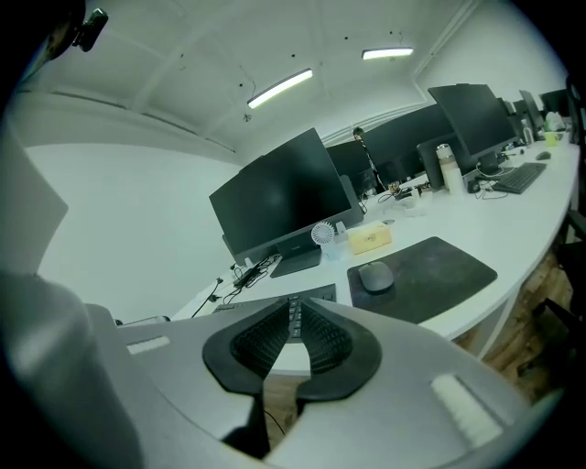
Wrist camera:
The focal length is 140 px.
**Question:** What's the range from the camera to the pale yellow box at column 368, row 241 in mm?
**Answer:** 372

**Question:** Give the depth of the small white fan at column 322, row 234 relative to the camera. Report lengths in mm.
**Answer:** 417

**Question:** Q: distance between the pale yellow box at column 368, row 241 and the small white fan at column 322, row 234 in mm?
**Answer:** 137

